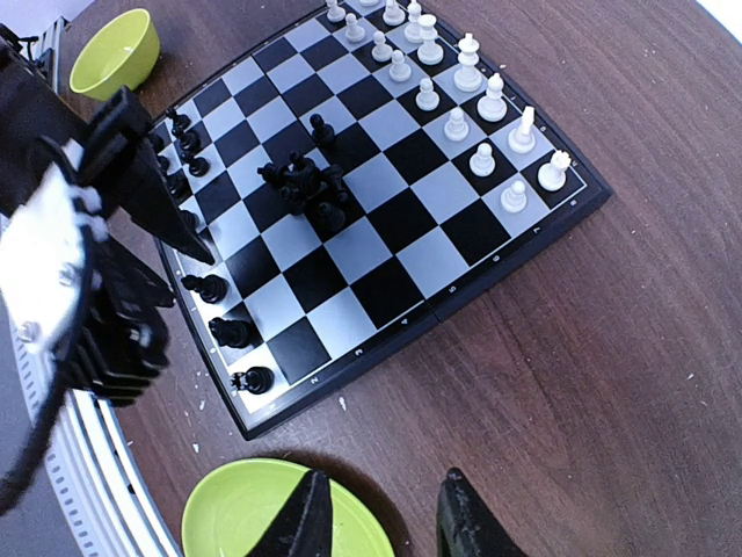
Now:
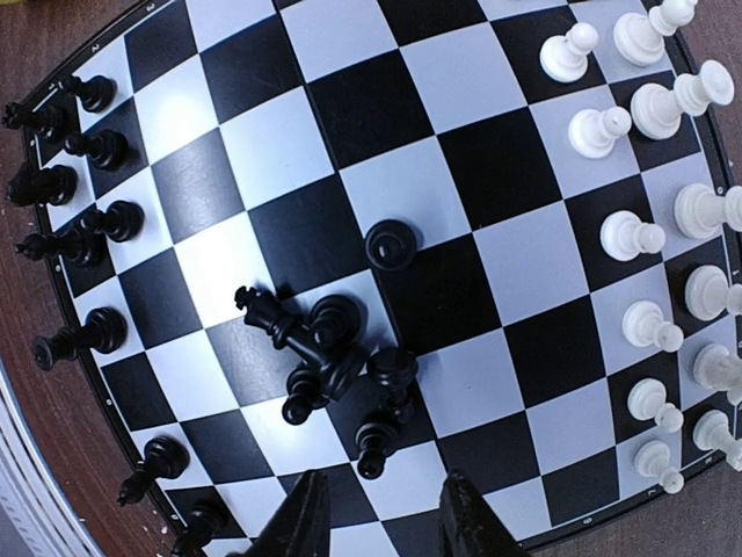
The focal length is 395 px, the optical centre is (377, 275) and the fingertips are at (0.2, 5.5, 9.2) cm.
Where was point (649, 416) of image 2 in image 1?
[490, 171]
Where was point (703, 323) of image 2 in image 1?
[498, 123]
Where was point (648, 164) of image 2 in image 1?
[433, 73]
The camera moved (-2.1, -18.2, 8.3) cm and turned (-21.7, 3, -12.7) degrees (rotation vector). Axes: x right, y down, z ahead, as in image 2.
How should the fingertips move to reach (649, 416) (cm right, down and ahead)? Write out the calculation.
Match in image 1: (490, 171)
Lens distortion: too large to triangulate
Estimated depth ~ 11.0 cm
Right of the camera ~ 9.6 cm
Down from the camera ~ 4.9 cm
From the fingertips = (right, down, depth) - fingertips = (9.6, 4.9, 11.0) - (0.2, 5.5, 9.2) = (9.4, -0.6, 1.8) cm
Would the fingertips close on that exact spot? no
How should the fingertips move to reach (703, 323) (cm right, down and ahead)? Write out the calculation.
Match in image 1: (498, 123)
Lens distortion: too large to triangulate
Estimated depth ~ 11.2 cm
Right of the camera ~ 12.2 cm
Down from the camera ~ 1.8 cm
From the fingertips = (right, down, depth) - fingertips = (12.2, 1.8, 11.2) - (0.2, 5.5, 9.2) = (12.0, -3.7, 2.0) cm
Would the fingertips close on that exact spot? no
